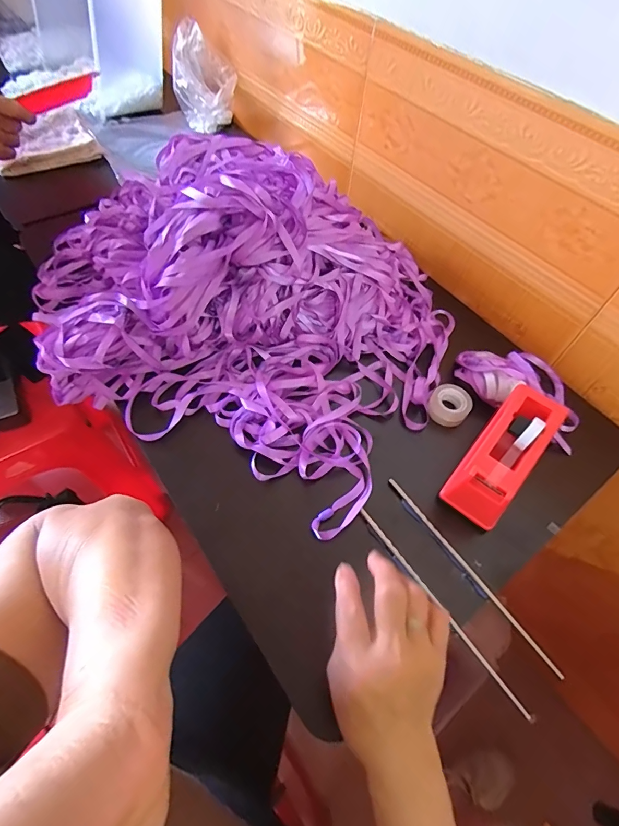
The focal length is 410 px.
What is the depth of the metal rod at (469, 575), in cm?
40.3
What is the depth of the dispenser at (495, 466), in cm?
44.3
